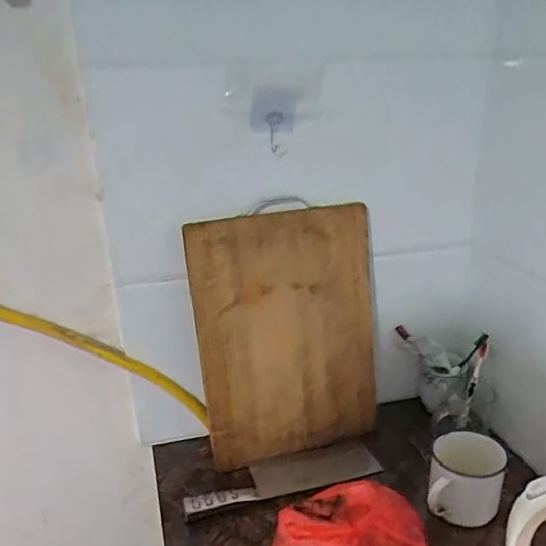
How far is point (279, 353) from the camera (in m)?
0.865
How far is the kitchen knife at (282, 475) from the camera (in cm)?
89.9
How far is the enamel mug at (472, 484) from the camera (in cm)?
79.5
